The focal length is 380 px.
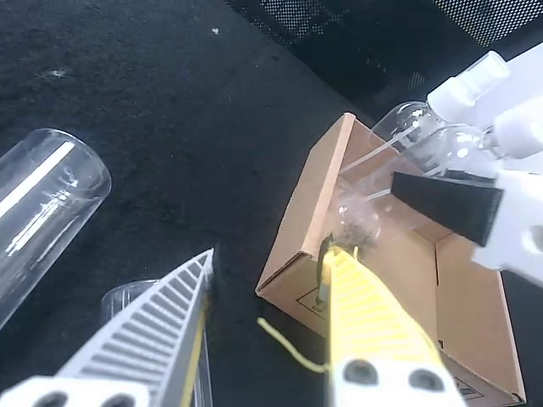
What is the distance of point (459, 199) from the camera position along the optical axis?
0.169 metres

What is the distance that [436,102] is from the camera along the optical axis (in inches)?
9.03

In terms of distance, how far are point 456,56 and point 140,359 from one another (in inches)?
20.61

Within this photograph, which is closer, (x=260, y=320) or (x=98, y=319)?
(x=98, y=319)

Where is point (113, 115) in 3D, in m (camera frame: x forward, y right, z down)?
(0.227, -0.087, -0.048)

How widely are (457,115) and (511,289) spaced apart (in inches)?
8.44

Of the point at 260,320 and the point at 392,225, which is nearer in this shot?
the point at 260,320

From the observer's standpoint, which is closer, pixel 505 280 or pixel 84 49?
pixel 84 49

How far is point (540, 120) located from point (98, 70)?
0.240m

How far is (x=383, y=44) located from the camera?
19.38 inches

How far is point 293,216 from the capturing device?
0.746ft

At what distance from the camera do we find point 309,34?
50.9cm

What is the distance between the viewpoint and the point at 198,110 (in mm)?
267

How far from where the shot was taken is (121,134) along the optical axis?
0.730 feet

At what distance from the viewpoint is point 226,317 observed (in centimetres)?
19.4

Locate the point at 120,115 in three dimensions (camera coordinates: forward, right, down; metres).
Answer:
(0.230, -0.084, -0.049)

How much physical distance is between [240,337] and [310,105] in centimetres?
22.6

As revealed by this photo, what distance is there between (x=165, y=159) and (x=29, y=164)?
88mm

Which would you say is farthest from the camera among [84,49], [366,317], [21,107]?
[84,49]

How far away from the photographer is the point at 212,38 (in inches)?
12.86

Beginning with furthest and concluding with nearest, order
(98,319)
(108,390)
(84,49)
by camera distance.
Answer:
(84,49)
(98,319)
(108,390)

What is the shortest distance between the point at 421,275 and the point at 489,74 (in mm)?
153

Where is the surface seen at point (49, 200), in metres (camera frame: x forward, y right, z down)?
(0.144, -0.079, 0.001)
